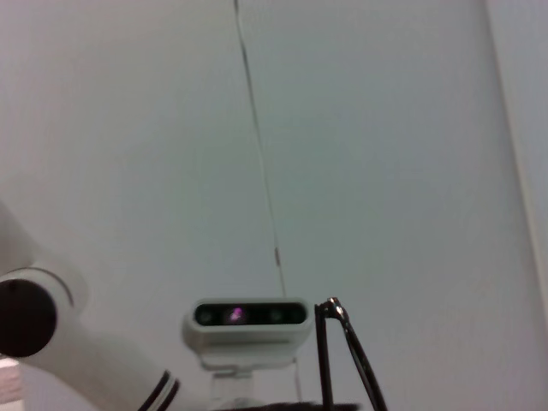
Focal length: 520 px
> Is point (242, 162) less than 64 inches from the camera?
yes
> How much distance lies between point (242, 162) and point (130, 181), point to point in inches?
In the real scene, point (242, 162) and point (130, 181) are separated by 7 inches, point to point.
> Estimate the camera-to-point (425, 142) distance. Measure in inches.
Seen from the camera, point (425, 142) lies at a depth of 32 inches.
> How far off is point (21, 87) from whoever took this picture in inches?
Point (21, 87) is at a depth of 31 inches.
